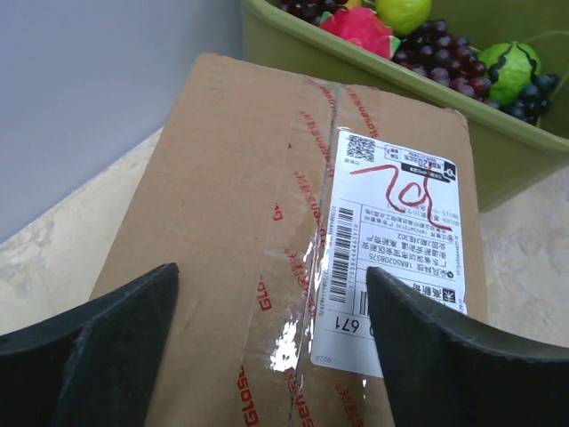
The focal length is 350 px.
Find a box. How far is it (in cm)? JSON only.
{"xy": [245, 178], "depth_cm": 17.6}
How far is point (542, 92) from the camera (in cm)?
41.3
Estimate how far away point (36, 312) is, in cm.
30.7
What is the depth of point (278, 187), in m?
0.177
